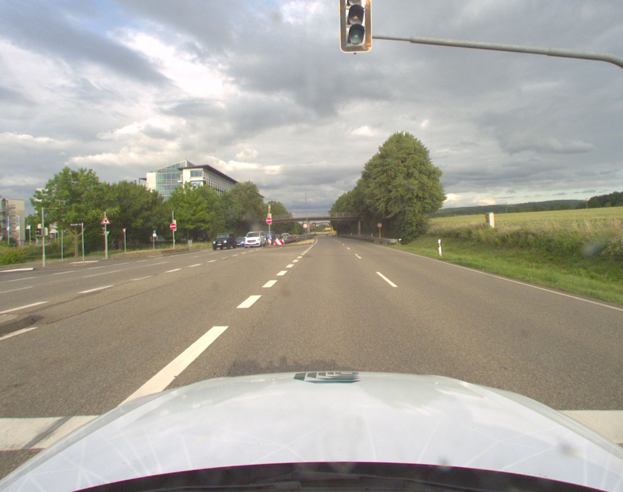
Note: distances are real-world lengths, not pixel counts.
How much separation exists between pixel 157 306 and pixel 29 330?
239 centimetres

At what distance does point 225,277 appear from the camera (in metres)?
13.9

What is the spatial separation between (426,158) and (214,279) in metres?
41.6

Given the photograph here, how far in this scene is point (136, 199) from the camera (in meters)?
56.0

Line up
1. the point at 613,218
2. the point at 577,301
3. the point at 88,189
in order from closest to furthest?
the point at 577,301
the point at 613,218
the point at 88,189

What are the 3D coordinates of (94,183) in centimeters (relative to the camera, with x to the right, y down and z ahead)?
(-2582, -739, 4756)

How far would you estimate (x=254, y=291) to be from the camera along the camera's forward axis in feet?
34.6

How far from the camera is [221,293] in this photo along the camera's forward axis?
1036 centimetres

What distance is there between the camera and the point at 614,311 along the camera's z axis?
7.12 metres

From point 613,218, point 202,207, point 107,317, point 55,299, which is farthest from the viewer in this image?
point 202,207

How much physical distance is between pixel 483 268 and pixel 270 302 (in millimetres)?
9735

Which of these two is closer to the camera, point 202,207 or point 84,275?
point 84,275

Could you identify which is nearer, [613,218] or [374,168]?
[613,218]

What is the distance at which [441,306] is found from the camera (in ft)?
26.2

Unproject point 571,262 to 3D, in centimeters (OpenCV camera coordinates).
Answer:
(1042, 62, 1563)

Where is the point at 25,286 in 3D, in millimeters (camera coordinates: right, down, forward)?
(-10395, 1445, 14762)

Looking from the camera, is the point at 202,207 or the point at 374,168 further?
the point at 202,207

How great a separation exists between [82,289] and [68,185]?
4168 centimetres

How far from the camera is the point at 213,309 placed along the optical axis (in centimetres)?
817

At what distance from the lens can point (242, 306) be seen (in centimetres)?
845

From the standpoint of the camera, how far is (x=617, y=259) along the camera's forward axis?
44.5 feet

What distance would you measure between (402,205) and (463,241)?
15241 millimetres

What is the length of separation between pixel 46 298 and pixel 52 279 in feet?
27.1
